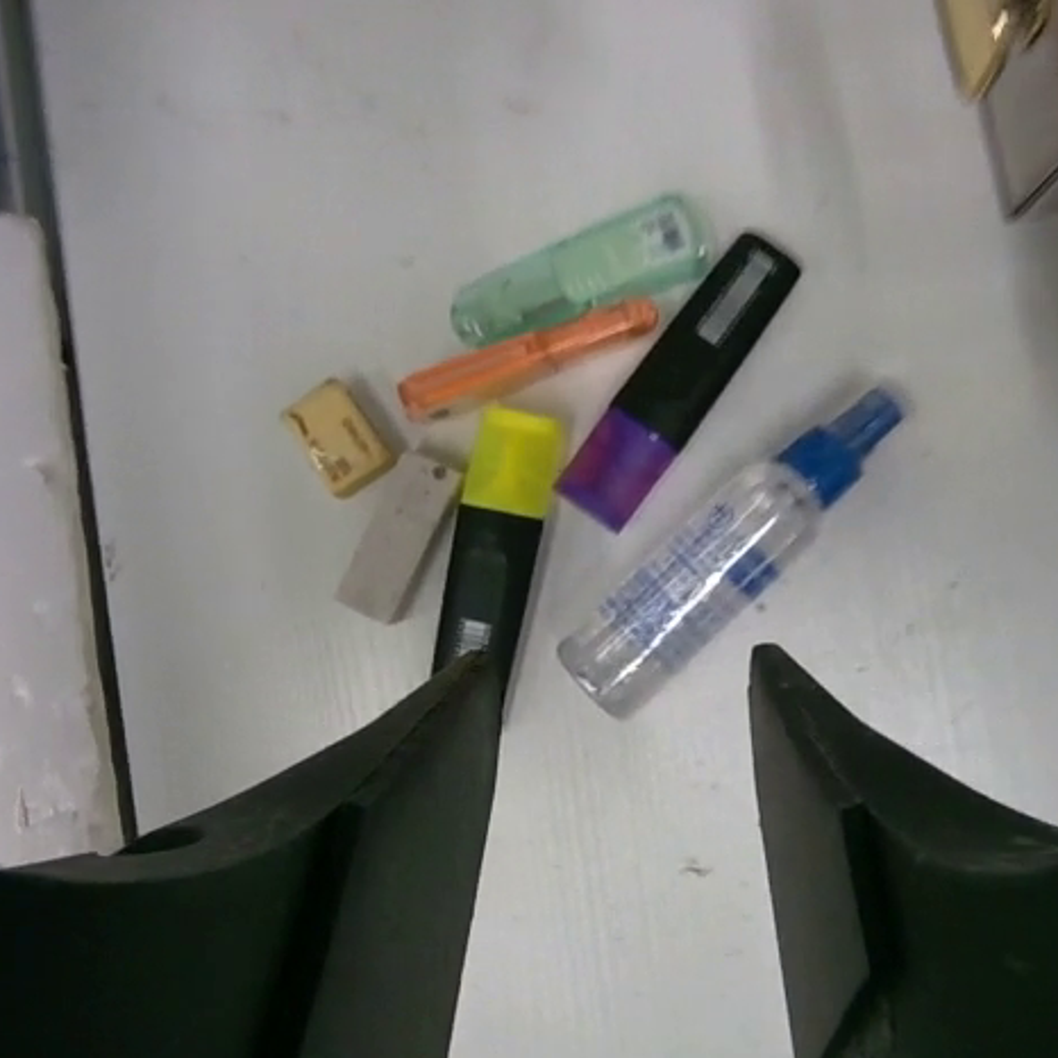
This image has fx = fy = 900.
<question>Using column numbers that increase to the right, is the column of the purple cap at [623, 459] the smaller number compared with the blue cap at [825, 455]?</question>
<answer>yes</answer>
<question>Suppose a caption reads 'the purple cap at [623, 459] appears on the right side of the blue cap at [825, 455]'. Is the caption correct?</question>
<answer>no</answer>
